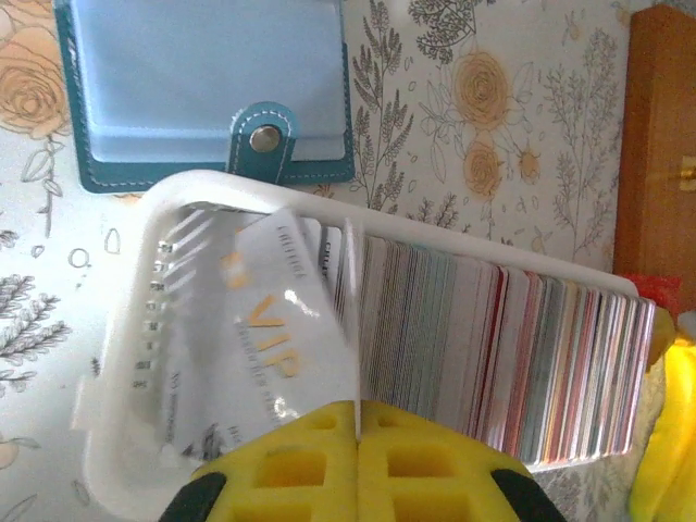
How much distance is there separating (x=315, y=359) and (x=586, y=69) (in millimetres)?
263

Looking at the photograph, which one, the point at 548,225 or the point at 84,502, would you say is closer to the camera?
the point at 84,502

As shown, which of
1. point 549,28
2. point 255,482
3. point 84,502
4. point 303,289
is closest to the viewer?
point 255,482

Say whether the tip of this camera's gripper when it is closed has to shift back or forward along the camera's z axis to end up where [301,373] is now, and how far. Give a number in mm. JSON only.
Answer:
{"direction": "forward", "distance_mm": 29}

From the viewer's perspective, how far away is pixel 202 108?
151 millimetres

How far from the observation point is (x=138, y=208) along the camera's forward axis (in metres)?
0.116

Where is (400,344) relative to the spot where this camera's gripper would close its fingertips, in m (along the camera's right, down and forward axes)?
(0.016, -0.007, 0.051)

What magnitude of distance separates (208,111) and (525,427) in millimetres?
182

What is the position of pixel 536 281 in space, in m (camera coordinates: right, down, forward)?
(0.077, 0.009, 0.177)

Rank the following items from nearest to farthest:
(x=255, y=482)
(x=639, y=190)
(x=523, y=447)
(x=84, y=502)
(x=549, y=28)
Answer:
1. (x=255, y=482)
2. (x=84, y=502)
3. (x=523, y=447)
4. (x=549, y=28)
5. (x=639, y=190)

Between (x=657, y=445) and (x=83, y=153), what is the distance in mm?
436

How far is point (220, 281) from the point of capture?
14.2 centimetres

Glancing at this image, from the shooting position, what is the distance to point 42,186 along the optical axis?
13.8cm

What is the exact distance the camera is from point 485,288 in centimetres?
16.2

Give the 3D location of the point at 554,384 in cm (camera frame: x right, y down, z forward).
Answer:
(9.1, 5.6, 19.0)

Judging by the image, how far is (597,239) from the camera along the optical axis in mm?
290

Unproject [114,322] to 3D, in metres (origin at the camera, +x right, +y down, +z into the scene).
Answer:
(-0.065, 0.017, 0.116)

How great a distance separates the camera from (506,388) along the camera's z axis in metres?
0.173

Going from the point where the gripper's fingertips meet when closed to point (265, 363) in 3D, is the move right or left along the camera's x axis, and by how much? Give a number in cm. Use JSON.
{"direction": "left", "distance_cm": 2.7}

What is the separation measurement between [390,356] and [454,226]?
0.107 metres

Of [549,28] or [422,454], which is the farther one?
[549,28]

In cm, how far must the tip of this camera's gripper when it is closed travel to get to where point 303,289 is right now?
4.5

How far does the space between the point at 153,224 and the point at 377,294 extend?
0.070 metres

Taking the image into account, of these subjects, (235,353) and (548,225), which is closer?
(235,353)

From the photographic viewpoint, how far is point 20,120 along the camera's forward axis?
0.133 m

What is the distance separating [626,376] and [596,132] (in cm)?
15.8

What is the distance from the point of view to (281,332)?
128mm
